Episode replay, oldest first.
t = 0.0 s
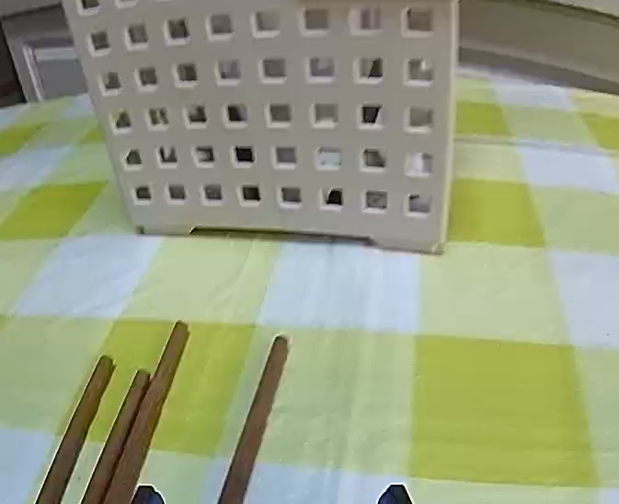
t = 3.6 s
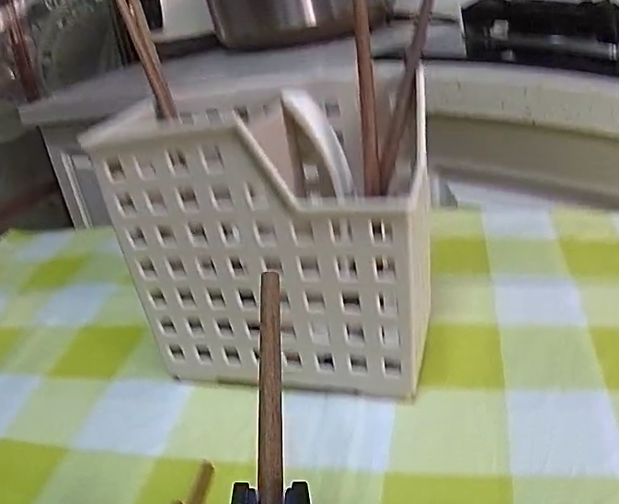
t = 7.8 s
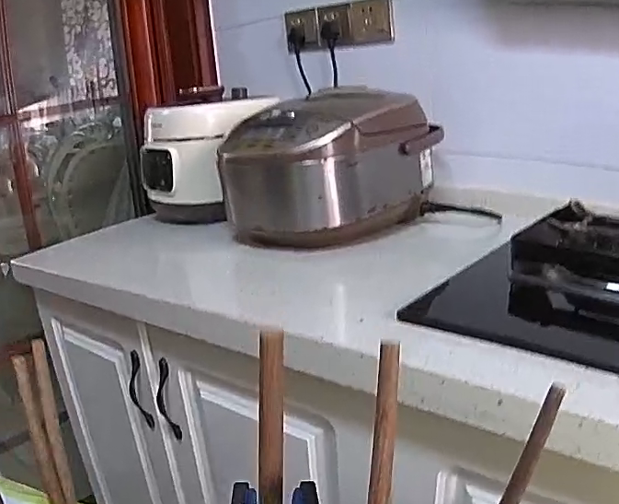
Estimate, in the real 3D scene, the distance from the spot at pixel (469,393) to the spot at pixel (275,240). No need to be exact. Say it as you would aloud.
forty-five centimetres

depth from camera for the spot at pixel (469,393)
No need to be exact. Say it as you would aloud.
forty-two centimetres

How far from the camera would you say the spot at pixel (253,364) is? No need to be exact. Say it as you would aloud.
sixty-two centimetres

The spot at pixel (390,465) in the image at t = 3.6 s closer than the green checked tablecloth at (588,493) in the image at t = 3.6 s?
no

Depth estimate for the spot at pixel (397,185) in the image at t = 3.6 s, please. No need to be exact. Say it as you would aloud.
twenty-seven centimetres

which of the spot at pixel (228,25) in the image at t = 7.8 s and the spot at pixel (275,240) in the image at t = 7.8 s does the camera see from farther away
the spot at pixel (228,25) in the image at t = 7.8 s

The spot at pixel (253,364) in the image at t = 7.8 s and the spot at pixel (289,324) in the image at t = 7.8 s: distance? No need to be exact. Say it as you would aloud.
nine centimetres

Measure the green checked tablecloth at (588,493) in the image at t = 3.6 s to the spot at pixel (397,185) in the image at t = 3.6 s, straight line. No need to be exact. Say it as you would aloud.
sixteen centimetres

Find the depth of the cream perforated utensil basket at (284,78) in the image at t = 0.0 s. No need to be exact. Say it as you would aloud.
twenty centimetres

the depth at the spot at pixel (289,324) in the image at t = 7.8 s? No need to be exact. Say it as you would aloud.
fifty-five centimetres

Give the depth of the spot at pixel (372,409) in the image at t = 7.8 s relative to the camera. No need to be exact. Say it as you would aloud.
fifty-two centimetres

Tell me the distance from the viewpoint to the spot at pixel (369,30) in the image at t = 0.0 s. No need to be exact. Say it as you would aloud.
eighteen centimetres

